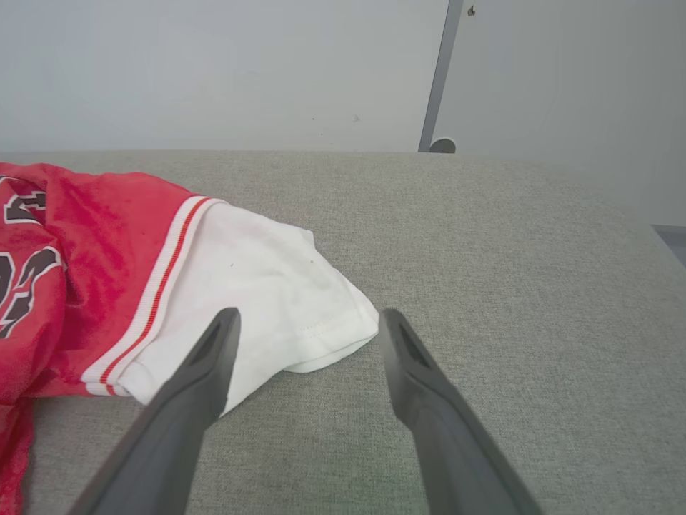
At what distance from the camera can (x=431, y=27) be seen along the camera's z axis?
0.463 m

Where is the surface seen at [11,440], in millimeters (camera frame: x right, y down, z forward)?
(-158, 88, 149)

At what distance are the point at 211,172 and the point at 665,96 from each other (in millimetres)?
729

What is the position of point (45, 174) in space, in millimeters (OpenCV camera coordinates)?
(-196, -55, 212)

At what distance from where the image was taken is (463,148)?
2.171 feet

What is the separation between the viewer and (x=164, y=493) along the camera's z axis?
60mm

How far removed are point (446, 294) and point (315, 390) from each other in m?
0.106

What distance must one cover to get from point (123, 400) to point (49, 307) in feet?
0.198

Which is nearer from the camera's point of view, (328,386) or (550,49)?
(328,386)

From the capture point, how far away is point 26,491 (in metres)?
0.143

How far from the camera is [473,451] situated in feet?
0.212

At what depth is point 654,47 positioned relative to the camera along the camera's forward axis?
0.554m

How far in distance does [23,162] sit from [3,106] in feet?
0.881

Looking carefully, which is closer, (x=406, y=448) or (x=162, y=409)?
(x=162, y=409)

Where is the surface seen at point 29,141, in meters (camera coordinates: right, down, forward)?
(-0.521, -0.193, 0.529)

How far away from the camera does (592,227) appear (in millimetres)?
307

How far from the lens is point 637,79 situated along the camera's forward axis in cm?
58.6

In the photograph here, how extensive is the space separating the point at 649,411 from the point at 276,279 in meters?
0.206

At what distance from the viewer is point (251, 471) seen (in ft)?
0.522

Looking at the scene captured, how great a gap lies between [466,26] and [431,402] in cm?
59.9

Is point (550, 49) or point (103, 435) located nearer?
point (103, 435)

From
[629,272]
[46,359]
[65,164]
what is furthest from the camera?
[65,164]

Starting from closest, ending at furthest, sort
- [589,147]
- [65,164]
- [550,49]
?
[65,164], [550,49], [589,147]
